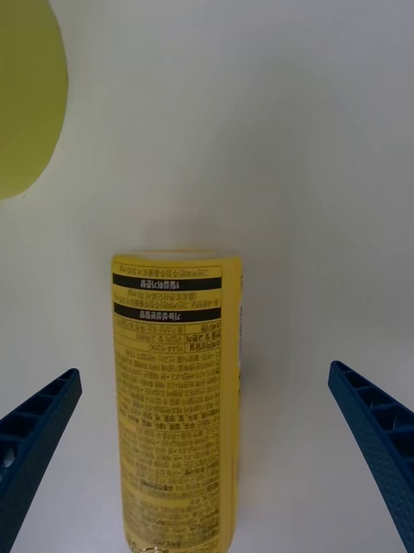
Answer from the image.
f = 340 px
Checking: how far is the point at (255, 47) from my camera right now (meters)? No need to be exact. ~0.17 meters
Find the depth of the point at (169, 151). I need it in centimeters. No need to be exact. ~20 centimeters
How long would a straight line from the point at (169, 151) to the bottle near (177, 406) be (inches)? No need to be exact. ~5 inches
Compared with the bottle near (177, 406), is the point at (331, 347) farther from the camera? Yes
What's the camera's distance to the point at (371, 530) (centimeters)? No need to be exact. ~18 centimeters
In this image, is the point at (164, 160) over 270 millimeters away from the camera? No
